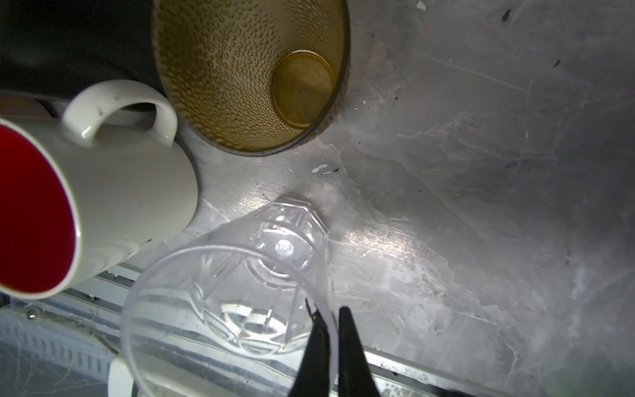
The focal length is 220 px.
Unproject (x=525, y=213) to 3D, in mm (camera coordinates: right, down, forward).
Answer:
(129, 14, 149)

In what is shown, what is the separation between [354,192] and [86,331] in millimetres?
287

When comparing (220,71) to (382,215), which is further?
(382,215)

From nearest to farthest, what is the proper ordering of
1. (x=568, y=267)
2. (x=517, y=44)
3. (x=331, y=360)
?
1. (x=331, y=360)
2. (x=517, y=44)
3. (x=568, y=267)

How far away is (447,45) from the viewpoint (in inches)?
5.39

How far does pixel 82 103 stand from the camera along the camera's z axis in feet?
0.335

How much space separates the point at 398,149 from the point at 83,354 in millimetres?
345

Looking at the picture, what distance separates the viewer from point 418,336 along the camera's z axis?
177mm

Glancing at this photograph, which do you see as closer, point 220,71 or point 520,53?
point 220,71

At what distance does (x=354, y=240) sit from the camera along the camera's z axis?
168 mm

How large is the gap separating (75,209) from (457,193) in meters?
0.205

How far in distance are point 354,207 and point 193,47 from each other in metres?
0.123

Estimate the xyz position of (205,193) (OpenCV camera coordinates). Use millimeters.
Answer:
(-101, 1, 176)

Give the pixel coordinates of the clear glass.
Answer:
[220, 309]

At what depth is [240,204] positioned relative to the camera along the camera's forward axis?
17.4cm

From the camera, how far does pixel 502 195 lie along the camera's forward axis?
149 millimetres

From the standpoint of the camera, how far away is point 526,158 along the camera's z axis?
0.143m

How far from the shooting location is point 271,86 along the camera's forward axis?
0.149 m
